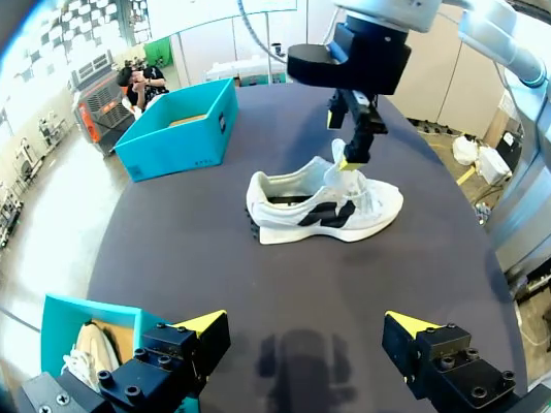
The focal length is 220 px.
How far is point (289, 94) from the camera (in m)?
0.795
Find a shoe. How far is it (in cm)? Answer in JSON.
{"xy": [325, 200], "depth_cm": 33.6}
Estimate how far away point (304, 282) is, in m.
0.349
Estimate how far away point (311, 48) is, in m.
0.172
